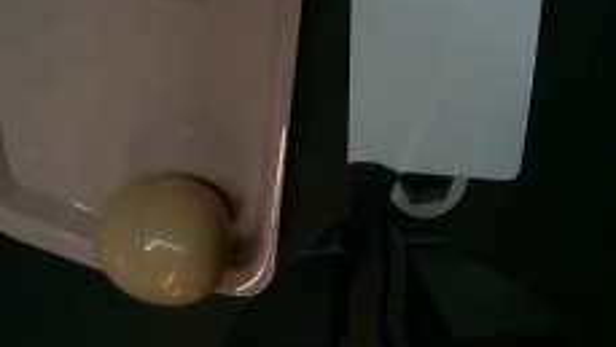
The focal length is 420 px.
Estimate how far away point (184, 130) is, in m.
0.180
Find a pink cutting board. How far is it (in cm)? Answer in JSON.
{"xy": [189, 57], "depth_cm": 16.9}
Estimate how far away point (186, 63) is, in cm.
17.0
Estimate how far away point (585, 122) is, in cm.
16.2
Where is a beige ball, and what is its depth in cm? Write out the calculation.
Location: (162, 240)
Endpoints: (95, 239), (232, 239)
Apparent size = 232 − 95 = 137 px
Physical size ≈ 5.3 cm
Distance from the camera = focal length × physical size / apparent size = 420 × 5.3 / 137 = 16.2 cm
